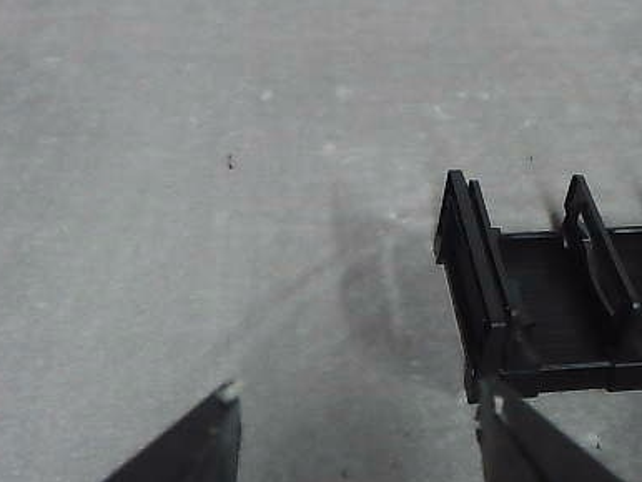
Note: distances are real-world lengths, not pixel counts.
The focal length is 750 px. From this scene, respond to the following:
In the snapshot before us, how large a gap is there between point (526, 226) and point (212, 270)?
8.79 inches

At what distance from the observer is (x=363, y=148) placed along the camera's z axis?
58.9cm

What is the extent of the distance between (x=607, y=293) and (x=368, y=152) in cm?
21.5

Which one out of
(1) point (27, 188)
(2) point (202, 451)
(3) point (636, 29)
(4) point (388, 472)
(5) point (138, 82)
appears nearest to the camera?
(2) point (202, 451)

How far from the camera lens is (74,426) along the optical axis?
0.436 m

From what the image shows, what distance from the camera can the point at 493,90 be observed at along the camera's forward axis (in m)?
0.638

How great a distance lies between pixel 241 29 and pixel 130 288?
0.989 ft

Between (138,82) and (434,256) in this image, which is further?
(138,82)

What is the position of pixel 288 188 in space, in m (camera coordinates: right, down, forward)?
(-0.024, -0.039, 0.560)

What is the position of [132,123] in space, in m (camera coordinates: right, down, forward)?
(-0.149, -0.093, 0.605)

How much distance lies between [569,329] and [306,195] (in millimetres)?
208

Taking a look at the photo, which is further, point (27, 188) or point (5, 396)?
point (27, 188)

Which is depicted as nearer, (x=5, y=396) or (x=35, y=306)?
(x=5, y=396)

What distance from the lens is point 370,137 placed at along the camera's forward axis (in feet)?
1.962

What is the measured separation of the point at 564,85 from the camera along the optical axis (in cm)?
64.2

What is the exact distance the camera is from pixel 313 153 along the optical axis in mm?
584

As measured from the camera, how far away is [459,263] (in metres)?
0.467

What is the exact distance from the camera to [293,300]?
19.40 inches

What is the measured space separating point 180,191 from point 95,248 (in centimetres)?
7.3

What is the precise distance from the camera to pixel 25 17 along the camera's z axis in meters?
0.702

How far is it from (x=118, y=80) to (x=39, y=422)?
12.35 inches

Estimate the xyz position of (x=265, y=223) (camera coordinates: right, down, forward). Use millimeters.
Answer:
(-39, -12, 537)

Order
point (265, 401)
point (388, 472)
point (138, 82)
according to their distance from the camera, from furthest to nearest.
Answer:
point (138, 82), point (265, 401), point (388, 472)
